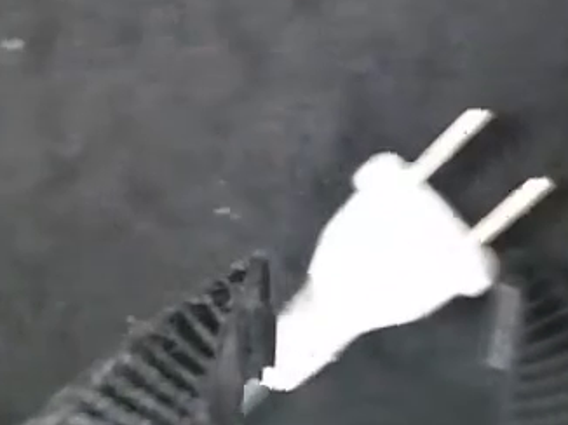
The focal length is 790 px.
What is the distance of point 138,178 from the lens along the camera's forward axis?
131 mm

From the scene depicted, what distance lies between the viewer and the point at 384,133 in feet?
0.38

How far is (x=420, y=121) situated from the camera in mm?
114

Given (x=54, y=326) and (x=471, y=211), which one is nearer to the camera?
(x=471, y=211)

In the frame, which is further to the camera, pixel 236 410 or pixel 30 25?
pixel 30 25

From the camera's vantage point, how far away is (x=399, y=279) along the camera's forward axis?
118mm

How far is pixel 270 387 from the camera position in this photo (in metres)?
0.13

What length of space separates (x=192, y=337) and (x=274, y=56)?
43mm

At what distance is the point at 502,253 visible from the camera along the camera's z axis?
11.5 cm

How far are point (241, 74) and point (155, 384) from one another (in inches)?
1.90

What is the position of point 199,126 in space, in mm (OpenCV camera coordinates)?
(-13, -14, 126)

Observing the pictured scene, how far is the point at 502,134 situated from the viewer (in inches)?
4.38

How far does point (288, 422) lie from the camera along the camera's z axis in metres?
0.13

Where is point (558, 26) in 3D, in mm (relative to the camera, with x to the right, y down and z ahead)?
(38, -25, 106)

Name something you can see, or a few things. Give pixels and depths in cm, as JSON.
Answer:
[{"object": "plug", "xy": [396, 253], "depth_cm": 11.7}]

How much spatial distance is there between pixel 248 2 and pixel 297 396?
0.06 metres

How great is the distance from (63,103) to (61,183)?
0.01 m

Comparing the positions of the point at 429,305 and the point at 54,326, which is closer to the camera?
the point at 429,305
